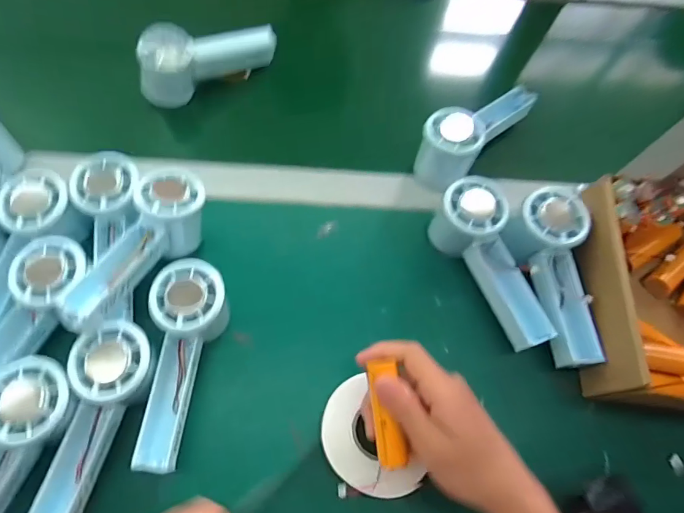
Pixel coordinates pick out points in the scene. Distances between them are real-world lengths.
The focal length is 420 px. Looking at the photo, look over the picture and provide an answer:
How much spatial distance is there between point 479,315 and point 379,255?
0.104 meters

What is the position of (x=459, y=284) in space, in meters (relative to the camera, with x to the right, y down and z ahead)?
(0.108, 0.026, 0.405)

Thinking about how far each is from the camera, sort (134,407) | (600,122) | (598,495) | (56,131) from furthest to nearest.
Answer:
(56,131), (600,122), (134,407), (598,495)

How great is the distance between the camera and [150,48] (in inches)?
16.36

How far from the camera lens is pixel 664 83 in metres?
0.521

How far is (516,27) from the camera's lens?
2.193 feet

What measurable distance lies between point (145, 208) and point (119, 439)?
0.596ft

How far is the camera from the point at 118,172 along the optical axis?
1.175 ft

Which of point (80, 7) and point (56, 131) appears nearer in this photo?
point (80, 7)

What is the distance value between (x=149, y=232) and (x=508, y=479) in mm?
318

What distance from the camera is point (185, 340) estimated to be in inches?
12.88

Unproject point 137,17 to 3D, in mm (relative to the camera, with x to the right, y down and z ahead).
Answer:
(-492, -575, 983)

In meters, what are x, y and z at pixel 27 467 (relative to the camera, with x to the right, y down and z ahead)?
(-0.232, 0.156, 0.295)

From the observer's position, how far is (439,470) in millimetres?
286

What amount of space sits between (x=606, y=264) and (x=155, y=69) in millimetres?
461

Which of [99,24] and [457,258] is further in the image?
[99,24]

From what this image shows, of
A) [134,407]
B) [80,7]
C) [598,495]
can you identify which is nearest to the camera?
[598,495]

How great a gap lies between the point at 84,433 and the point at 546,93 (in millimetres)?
722

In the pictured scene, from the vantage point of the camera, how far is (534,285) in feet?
1.301

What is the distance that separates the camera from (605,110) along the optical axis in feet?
1.964

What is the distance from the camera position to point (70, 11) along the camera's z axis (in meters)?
0.916

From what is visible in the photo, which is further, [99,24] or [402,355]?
[99,24]

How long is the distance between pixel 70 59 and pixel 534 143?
1.049 m
